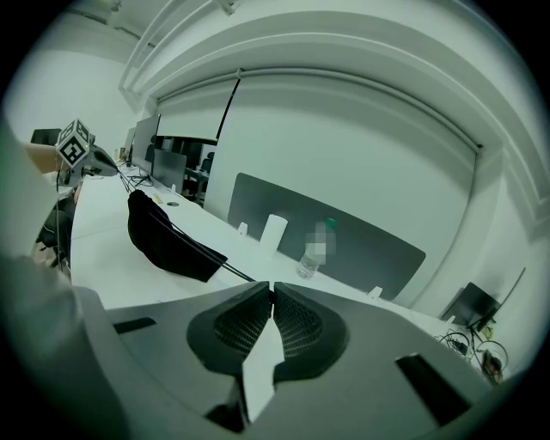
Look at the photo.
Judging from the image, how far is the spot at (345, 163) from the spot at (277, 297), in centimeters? Roughly 67.8 centimeters.
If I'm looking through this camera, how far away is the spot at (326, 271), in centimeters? Roughly 45.4 centimeters.
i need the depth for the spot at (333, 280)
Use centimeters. Roughly 44.4 centimeters.
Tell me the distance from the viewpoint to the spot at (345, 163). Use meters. Roughly 0.568 meters.
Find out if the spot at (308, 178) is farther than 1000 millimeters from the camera No.
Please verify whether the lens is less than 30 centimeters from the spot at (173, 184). No.
